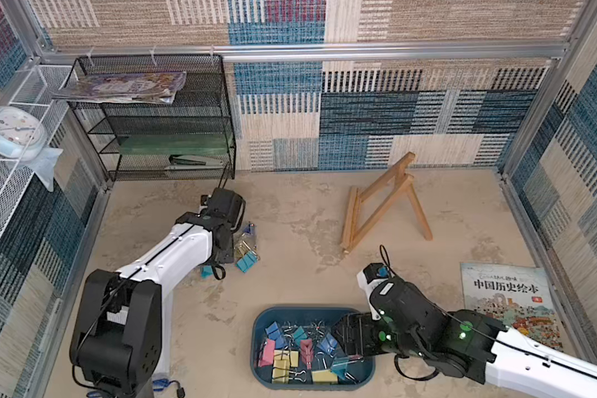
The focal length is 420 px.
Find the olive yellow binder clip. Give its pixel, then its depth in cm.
(320, 377), 84.9 cm
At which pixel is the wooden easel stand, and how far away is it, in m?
(363, 210), 1.094 m
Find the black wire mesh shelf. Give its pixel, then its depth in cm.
(147, 120), 112.3 cm
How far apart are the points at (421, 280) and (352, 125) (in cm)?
44.9
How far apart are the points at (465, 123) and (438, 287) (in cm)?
46.5
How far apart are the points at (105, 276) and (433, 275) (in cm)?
76.4
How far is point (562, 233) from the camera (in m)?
1.037
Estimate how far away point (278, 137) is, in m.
1.172
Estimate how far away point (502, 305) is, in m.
0.955
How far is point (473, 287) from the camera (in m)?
0.989
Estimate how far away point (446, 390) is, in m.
0.849
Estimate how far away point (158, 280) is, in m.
0.533
